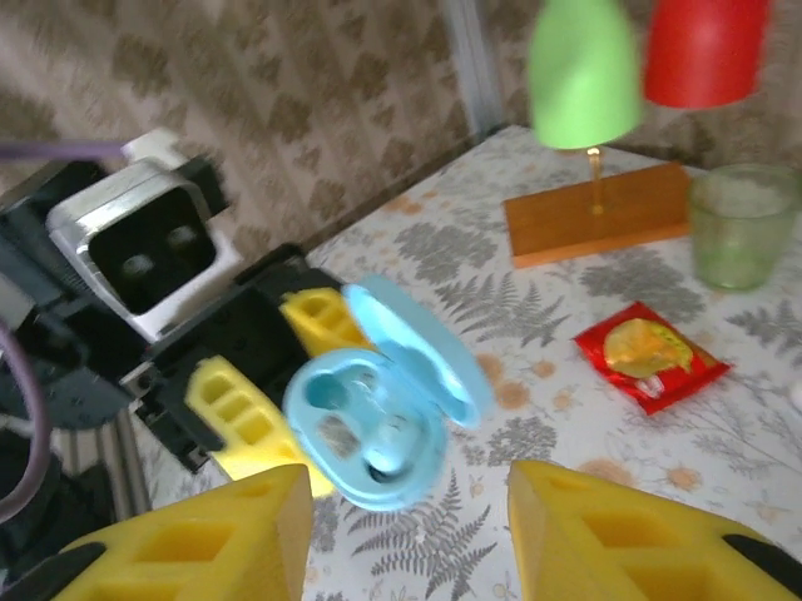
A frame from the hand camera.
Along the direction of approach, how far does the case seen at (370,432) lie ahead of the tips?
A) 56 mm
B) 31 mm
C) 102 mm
A) 56 mm

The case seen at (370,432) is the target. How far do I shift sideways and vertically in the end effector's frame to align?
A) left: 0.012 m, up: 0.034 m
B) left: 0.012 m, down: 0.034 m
B) left: 0.012 m, down: 0.034 m

